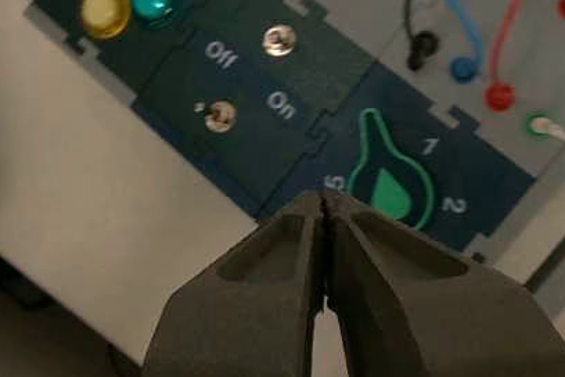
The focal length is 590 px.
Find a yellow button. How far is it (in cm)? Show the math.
Pixel: (108, 0)
Edges: (81, 11), (130, 11)
Size in the image = 130 − 81 = 49 px
True size ≈ 3.0 cm
Distance = focal length × true size / size in the image = 590 × 3.0 / 49 = 36.1 cm
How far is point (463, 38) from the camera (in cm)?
29.9
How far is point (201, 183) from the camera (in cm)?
42.3
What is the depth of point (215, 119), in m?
0.33
